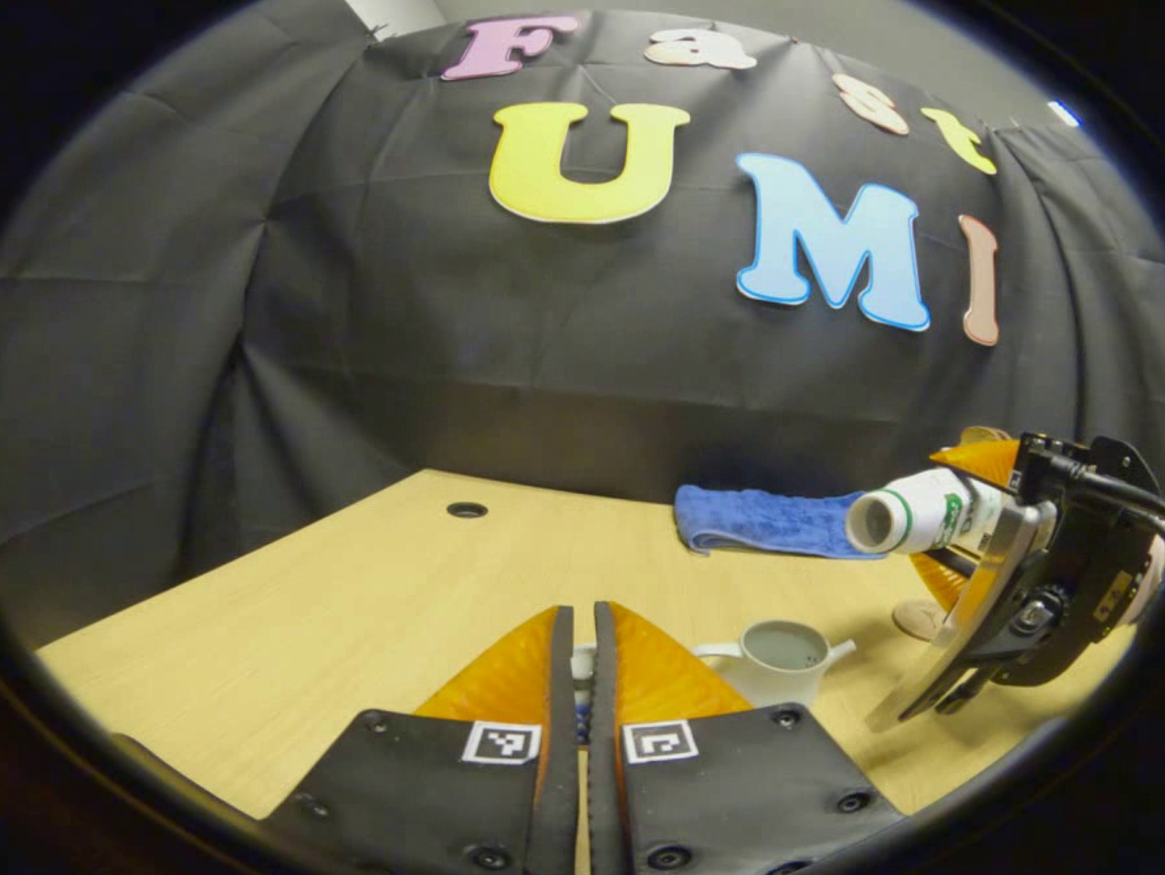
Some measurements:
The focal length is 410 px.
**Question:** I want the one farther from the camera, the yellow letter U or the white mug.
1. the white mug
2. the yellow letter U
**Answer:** 2.

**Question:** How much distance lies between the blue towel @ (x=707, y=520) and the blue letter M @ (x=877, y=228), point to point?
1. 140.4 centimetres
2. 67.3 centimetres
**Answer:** 2.

